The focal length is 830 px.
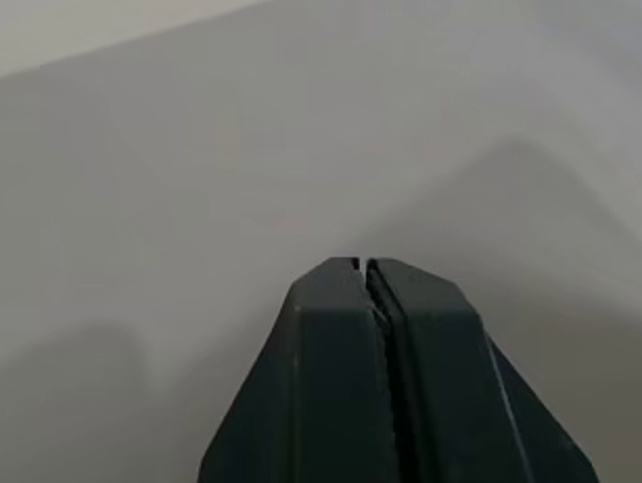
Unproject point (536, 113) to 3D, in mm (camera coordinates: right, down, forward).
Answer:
(82, -49, 316)

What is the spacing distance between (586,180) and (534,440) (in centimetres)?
24.0

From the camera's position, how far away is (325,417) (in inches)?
2.56

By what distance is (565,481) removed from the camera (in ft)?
0.21

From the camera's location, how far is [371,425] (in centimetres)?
6.5

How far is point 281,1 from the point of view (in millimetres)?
297

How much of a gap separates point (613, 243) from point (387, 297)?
20.3cm

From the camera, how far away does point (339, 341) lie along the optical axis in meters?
0.07

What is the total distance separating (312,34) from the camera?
0.946 feet

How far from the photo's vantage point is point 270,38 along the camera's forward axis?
27.5 cm

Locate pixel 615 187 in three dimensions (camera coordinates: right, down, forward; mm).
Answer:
(106, -20, 296)

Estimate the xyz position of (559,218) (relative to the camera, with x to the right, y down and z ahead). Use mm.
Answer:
(76, -7, 263)

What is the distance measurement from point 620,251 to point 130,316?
166 millimetres

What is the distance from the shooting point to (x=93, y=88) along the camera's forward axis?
0.704 ft

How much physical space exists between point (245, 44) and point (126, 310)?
0.13 metres

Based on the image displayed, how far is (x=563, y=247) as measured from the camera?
25.1cm
